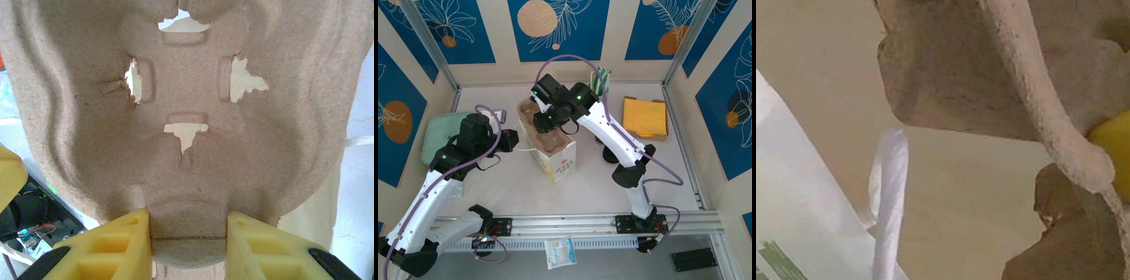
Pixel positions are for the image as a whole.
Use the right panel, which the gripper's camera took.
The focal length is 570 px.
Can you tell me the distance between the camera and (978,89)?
0.367 ft

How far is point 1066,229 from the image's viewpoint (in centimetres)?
15.0

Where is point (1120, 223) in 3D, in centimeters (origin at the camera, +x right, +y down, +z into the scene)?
(3.5, 1.7, 12.0)

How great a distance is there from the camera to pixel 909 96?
0.416 ft

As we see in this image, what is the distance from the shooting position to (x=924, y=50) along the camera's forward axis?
0.374 ft

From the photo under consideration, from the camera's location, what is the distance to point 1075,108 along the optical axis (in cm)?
12.5

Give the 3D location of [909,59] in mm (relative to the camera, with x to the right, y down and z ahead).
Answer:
(-7, -17, 120)

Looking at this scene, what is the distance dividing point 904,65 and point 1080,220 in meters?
0.06

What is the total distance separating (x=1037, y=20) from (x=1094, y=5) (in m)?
0.02

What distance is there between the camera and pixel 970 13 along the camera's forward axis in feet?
0.32

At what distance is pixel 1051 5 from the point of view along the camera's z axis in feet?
0.53

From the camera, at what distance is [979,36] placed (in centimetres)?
10.2

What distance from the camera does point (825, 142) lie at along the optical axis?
0.42m

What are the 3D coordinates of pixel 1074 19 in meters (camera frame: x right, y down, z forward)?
(0.035, -0.033, 0.160)
